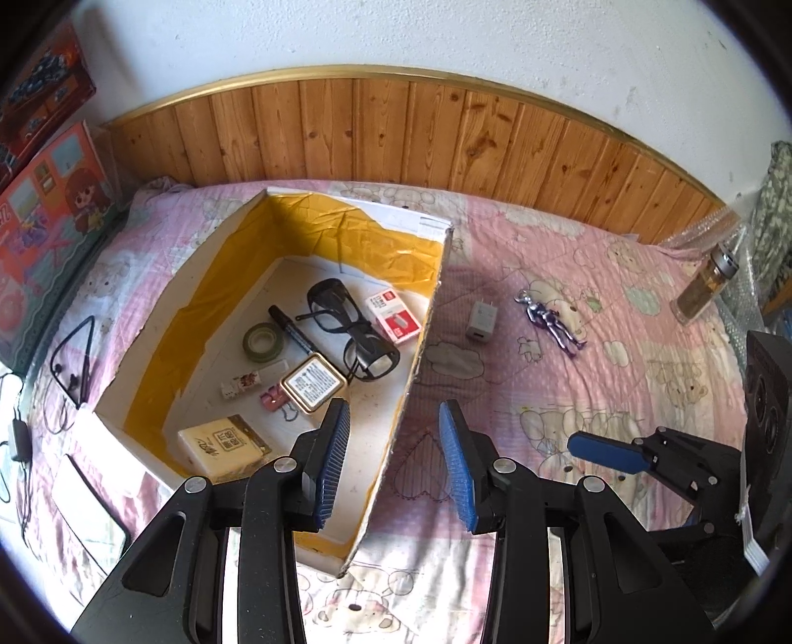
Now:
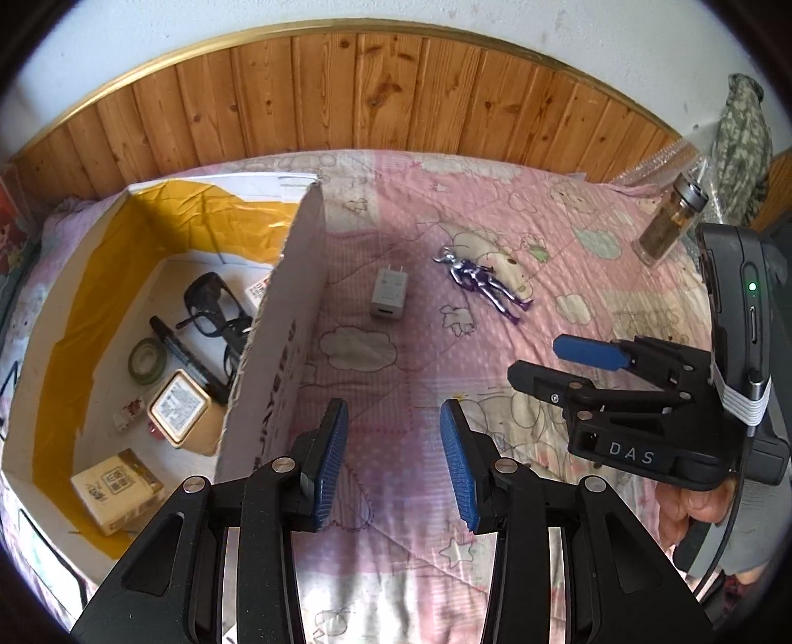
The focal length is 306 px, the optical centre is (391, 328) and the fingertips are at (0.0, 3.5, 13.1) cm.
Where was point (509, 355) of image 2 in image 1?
[565, 382]
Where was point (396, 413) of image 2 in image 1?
[480, 413]
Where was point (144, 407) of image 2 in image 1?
[259, 381]
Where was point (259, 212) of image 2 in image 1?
[391, 239]
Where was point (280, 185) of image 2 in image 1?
[420, 223]
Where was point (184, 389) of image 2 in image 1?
[321, 369]
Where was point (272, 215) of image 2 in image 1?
[402, 243]
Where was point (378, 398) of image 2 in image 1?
[468, 400]
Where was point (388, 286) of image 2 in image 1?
[483, 316]
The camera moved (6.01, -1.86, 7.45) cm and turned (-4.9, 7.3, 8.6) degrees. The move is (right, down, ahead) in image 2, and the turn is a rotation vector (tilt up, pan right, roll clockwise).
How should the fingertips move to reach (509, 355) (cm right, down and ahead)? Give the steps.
Same point in image 1: (565, 382)
Lens distortion: too large to triangulate
Estimated depth ≈ 27.8 cm
Right of the camera ≈ 11.3 cm
Down from the camera ≈ 2.6 cm
From the fingertips = (right, down, depth) − fingertips = (11.3, 2.6, 27.8) − (0.0, 3.5, 13.1) = (11.3, -0.9, 14.7) cm
Between the fingers? no
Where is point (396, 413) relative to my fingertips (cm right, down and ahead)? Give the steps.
Same point in image 1: (480, 413)
Lens distortion: too large to triangulate
Estimated depth ≈ 24.2 cm
Right of the camera ≈ 0.4 cm
Down from the camera ≈ 6.9 cm
From the fingertips = (right, down, depth) − fingertips = (0.4, 6.9, 24.2) − (0.0, 3.5, 13.1) = (0.4, 3.4, 11.1) cm
Between the fingers? no
